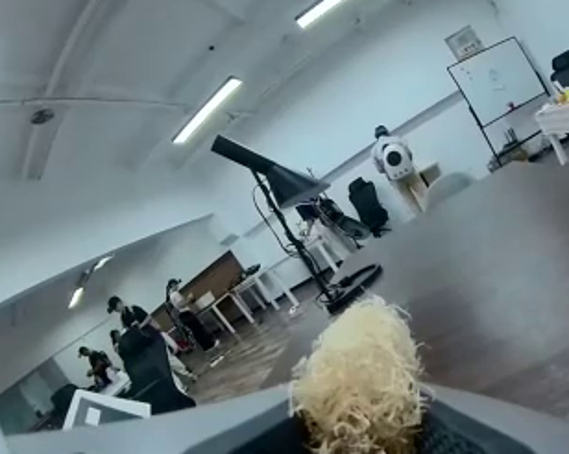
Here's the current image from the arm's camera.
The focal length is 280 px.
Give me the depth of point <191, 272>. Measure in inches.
229.1
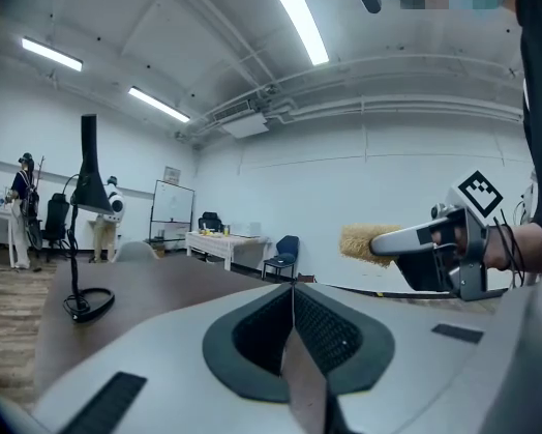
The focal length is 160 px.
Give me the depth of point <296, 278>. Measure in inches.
98.6
